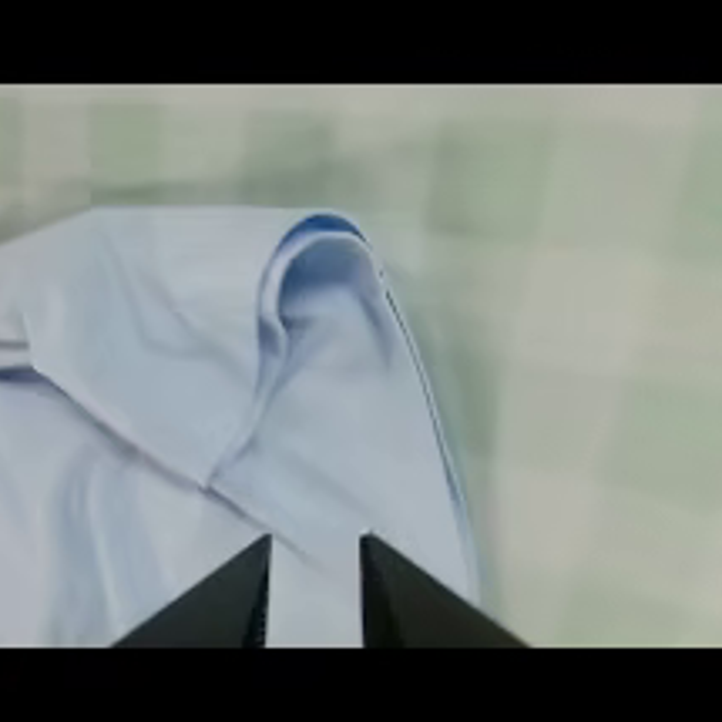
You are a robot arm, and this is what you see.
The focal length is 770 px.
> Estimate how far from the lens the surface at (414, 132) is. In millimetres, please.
278 millimetres
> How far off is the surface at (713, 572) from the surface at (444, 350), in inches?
4.7 inches
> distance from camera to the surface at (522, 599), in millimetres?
301 millimetres
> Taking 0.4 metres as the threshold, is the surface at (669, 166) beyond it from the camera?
no
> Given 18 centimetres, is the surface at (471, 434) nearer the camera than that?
no
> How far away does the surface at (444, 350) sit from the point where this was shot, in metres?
0.291 metres
